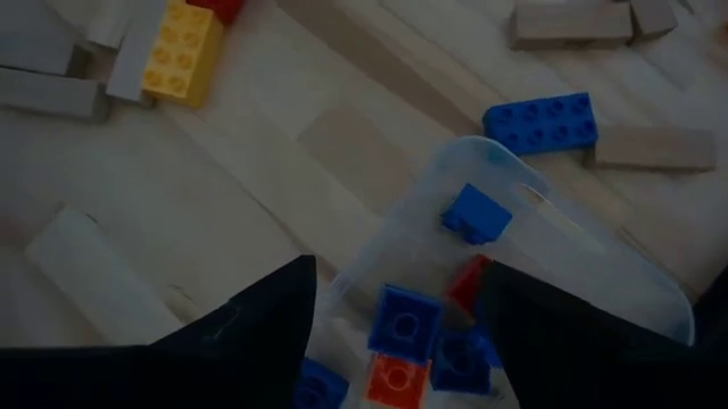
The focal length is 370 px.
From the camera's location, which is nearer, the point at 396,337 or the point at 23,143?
the point at 396,337

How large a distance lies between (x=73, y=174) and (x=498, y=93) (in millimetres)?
301

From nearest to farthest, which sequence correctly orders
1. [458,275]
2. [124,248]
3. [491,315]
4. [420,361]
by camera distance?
1. [491,315]
2. [420,361]
3. [458,275]
4. [124,248]

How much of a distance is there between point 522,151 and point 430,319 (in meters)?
0.12

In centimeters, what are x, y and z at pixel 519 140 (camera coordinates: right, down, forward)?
(9.4, -4.1, 22.7)

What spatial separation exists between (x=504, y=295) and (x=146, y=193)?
247 mm

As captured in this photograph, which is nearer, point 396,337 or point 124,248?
point 396,337

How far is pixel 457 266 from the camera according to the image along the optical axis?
24.2cm

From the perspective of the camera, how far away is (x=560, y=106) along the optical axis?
231 mm

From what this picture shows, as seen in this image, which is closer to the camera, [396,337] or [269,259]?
[396,337]

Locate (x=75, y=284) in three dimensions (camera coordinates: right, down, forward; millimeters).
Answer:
(-196, 53, 245)

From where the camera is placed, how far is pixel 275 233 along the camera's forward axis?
0.25 meters

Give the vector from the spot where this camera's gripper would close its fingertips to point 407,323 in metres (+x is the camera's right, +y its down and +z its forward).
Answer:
(0.011, 0.043, 0.086)

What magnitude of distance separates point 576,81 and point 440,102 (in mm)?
96

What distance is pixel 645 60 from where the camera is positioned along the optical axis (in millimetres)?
255

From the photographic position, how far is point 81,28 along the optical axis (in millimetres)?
266

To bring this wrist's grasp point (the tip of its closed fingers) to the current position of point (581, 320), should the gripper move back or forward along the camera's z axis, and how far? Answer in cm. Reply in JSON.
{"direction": "back", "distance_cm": 4.2}

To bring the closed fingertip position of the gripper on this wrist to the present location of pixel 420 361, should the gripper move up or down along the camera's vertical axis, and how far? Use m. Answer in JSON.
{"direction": "down", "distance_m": 0.062}

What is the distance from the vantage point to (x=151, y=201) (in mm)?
251

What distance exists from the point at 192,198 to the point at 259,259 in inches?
2.48

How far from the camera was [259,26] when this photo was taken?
0.26 m

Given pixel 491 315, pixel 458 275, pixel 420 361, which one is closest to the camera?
pixel 491 315

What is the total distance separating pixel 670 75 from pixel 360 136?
0.22 m

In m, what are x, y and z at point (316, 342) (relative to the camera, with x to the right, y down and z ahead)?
(-0.032, 0.088, 0.238)

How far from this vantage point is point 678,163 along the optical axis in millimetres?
233

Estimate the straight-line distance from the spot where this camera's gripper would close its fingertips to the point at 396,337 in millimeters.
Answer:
98

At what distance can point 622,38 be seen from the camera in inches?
9.63
